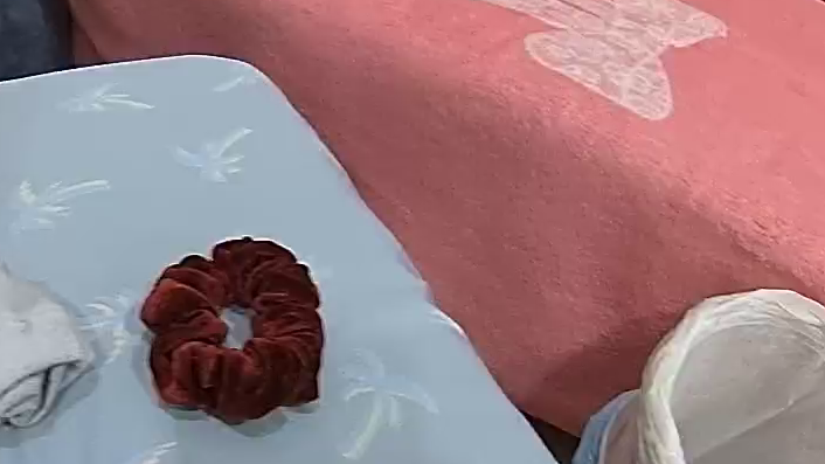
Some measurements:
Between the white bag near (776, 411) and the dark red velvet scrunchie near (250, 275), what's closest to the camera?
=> the dark red velvet scrunchie
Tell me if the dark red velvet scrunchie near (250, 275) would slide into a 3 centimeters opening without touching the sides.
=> no
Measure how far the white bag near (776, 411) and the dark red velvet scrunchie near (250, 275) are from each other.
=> approximately 32.5 centimeters
